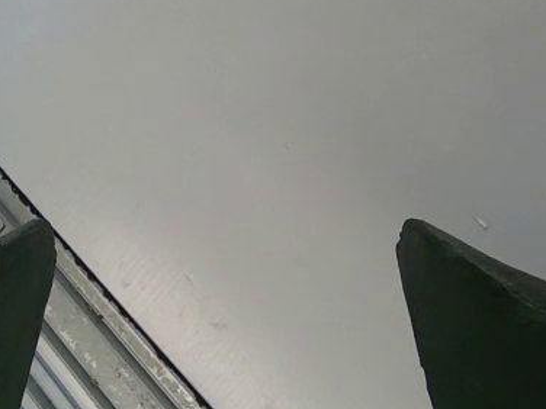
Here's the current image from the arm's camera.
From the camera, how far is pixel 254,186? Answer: 13.5 inches
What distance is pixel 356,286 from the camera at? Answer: 12.6 inches
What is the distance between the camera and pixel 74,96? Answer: 15.0 inches
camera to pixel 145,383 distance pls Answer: 13.3 inches
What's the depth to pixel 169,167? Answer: 14.0 inches
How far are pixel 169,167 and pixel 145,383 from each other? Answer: 5.2 inches
